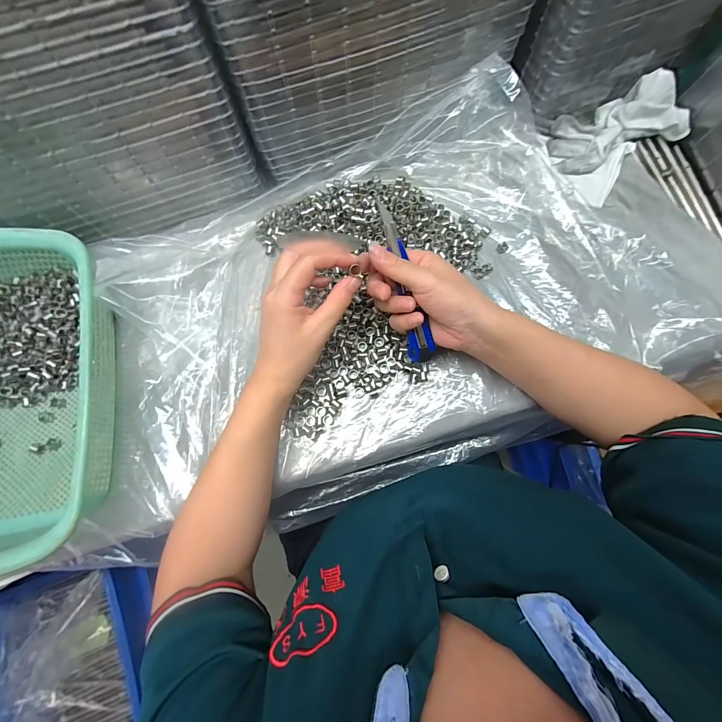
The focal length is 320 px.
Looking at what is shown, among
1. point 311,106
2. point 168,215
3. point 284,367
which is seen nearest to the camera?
point 284,367

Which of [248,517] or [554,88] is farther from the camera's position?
[554,88]

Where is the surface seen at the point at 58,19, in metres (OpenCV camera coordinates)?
(-0.193, -0.217, 0.201)

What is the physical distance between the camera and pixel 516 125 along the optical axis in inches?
13.88

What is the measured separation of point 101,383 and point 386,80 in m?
0.417

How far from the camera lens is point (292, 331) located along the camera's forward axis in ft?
0.815

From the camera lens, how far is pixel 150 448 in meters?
0.329

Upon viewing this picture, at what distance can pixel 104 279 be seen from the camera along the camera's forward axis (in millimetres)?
310

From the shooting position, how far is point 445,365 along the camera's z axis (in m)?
0.339

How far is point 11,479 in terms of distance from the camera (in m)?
0.322

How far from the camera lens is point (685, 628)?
0.145 meters

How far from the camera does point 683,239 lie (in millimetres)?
338

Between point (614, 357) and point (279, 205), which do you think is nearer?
point (614, 357)

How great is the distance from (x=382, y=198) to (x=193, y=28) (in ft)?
0.671

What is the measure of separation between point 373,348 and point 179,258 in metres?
0.226

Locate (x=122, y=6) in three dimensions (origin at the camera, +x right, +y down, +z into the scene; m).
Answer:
(-0.155, -0.231, 0.207)

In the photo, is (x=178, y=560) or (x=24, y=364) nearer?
(x=178, y=560)

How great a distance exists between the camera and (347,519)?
0.941 ft

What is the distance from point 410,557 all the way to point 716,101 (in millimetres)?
549

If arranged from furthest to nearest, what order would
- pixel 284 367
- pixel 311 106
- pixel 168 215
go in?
1. pixel 168 215
2. pixel 311 106
3. pixel 284 367

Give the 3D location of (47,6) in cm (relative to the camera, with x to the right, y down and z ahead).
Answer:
(-19.4, -21.8, 19.5)

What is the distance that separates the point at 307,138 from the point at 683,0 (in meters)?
0.368

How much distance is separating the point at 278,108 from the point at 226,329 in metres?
0.221
